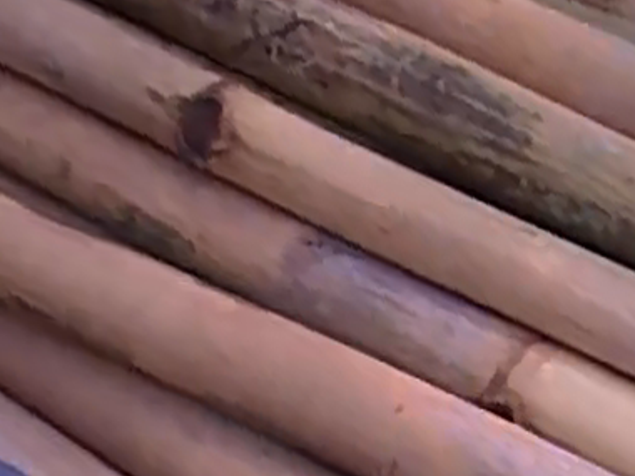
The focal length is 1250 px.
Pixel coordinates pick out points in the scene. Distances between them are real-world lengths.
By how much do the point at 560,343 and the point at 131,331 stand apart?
233mm

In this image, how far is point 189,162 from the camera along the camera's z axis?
76.0 centimetres

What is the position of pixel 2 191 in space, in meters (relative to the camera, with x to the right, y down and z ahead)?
(-0.187, -0.027, 0.804)

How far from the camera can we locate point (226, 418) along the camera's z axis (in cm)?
69.8

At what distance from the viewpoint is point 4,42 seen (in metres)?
0.811

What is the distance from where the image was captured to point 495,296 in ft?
2.206

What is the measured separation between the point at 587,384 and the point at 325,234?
17.3 centimetres

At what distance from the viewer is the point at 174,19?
82.1 centimetres

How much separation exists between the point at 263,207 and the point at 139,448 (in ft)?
0.501

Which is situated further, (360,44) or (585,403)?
(360,44)

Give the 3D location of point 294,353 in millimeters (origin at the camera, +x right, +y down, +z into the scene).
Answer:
(-11, 61, 674)

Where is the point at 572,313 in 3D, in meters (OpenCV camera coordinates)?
(0.132, 0.039, 0.641)

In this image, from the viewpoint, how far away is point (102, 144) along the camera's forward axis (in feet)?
2.574

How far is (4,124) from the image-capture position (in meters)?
0.817

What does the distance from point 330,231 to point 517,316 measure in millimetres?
120

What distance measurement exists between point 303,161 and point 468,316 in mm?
136

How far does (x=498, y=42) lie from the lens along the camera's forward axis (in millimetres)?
759

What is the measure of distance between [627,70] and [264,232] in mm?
235

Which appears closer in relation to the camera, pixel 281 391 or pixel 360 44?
pixel 281 391

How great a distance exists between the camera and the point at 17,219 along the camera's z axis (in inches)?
29.81

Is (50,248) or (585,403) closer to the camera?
(585,403)
